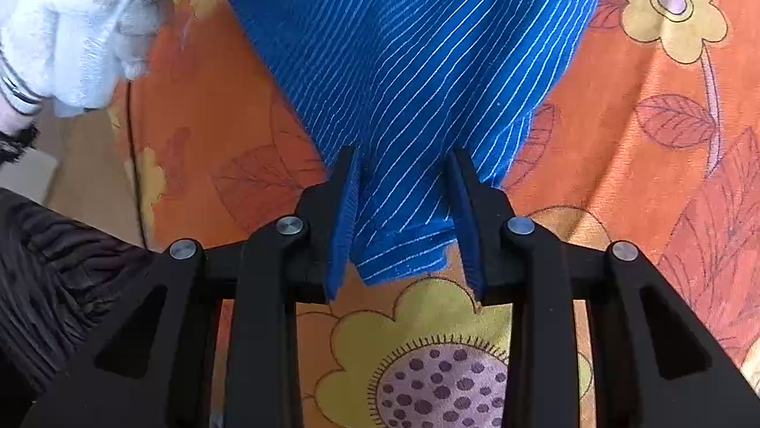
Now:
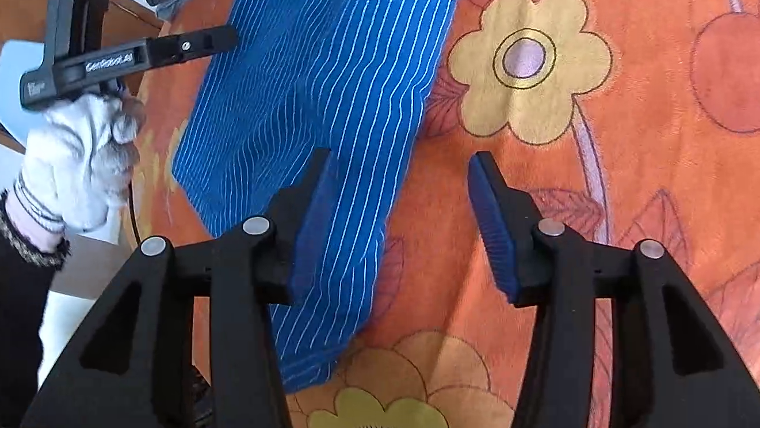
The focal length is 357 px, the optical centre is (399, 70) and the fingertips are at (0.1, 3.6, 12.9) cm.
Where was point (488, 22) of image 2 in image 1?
out of view
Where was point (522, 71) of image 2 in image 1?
[670, 8]
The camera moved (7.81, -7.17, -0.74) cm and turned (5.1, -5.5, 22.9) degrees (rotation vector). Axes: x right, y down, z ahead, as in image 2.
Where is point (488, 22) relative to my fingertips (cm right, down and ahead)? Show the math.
Same point in image 1: out of view, so can't triangulate
Depth by eye ≈ 15.4 cm
Right of the camera ≈ 4.0 cm
Down from the camera ≈ -2.1 cm
From the fingertips = (right, down, depth) − fingertips = (4.0, -2.1, 15.4) − (0.1, 3.6, 12.9) = (3.9, -5.7, 2.5) cm
If I closed now, would that point be between the fingertips? no
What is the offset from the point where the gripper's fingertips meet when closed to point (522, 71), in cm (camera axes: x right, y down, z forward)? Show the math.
Same point in image 1: (670, 8)
Lens distortion: too large to triangulate
Depth by eye ≈ 13.6 cm
Right of the camera ≈ 4.9 cm
Down from the camera ≈ 0.1 cm
From the fingertips = (right, down, depth) − fingertips = (4.9, 0.1, 13.6) − (0.1, 3.6, 12.9) = (4.8, -3.5, 0.7) cm
If I closed now, would that point be between the fingertips? no
